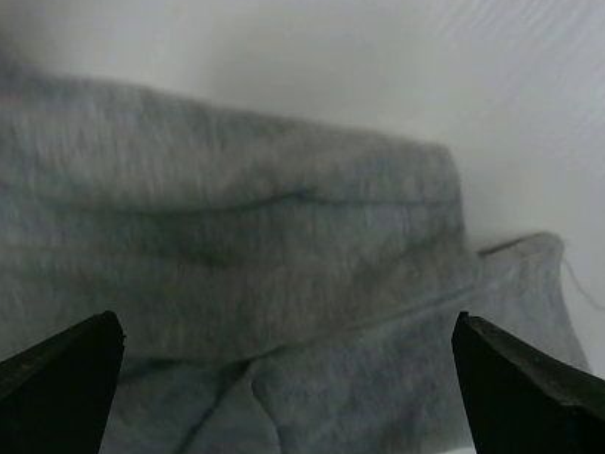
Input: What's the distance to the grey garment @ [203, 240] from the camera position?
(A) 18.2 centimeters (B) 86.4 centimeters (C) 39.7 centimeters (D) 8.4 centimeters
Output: A
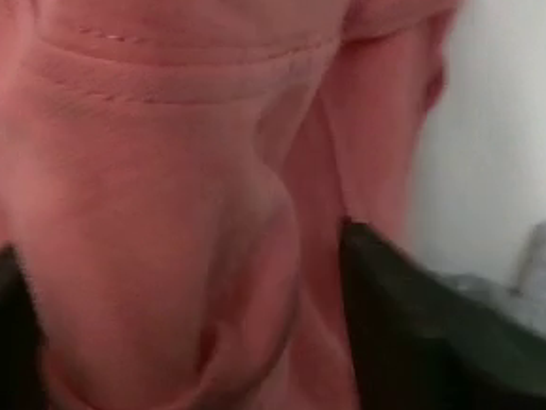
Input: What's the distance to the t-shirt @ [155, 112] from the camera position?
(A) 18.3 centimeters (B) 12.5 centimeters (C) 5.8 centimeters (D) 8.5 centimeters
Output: D
